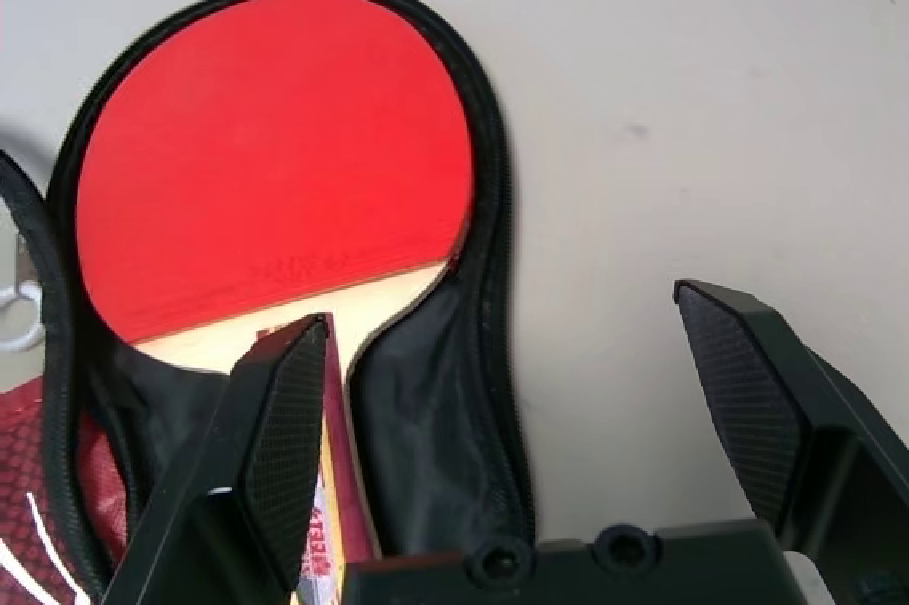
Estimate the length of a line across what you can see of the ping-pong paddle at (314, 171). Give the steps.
Physical size: about 13.6 cm
Endpoints: (79, 184), (471, 163)
Apparent size = sqrt((471 - 79)^2 + (184 - 163)^2) = 393 px
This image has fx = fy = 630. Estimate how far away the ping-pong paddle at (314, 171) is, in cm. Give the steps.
Distance = focal length * physical size / apparent size = 630 * 13.6 / 393 = 21.8 cm
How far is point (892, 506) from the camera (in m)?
0.075
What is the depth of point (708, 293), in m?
0.120
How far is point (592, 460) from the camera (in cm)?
19.4
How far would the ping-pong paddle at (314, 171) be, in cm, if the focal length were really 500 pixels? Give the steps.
Distance = focal length * physical size / apparent size = 500 * 13.6 / 393 = 17.3 cm
